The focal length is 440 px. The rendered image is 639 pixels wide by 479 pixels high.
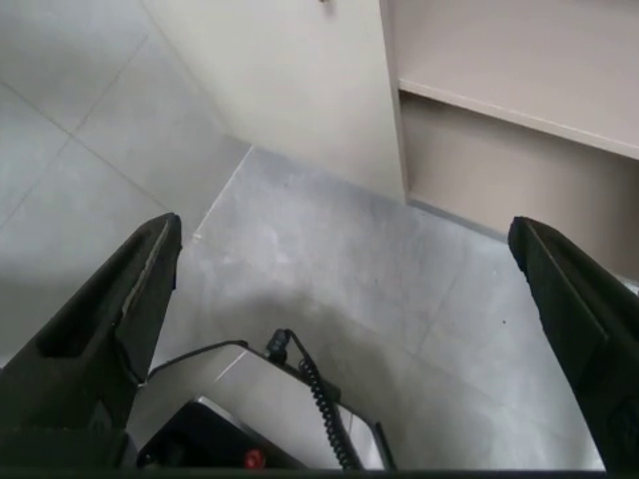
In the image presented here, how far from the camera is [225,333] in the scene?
0.91 metres

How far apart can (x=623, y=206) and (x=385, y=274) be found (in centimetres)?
42.0

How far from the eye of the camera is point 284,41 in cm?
54.0

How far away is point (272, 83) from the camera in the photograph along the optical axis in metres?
0.65

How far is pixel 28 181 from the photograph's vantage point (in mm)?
643

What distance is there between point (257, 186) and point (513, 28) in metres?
0.62

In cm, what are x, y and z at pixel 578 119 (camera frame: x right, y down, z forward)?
(28.2, -13.1, 47.3)

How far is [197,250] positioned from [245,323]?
21.1 centimetres

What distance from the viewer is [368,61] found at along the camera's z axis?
0.49 meters

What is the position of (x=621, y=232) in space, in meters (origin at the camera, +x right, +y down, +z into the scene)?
(0.485, -0.012, 0.699)

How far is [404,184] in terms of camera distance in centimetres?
74.2

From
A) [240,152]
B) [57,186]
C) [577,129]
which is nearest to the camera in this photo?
[577,129]

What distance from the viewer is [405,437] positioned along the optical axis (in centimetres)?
76.7

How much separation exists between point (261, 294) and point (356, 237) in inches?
9.18

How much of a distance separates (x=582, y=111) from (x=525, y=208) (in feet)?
0.96

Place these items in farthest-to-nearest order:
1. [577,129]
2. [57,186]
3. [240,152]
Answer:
[240,152]
[57,186]
[577,129]

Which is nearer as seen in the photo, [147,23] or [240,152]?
[147,23]

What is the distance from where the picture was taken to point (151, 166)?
0.83 m

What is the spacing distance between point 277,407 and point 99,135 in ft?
1.70

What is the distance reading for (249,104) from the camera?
0.77 metres

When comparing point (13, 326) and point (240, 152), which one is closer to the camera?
point (13, 326)

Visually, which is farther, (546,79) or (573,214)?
(573,214)

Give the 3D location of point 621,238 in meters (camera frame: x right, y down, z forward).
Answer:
(0.483, -0.001, 0.696)
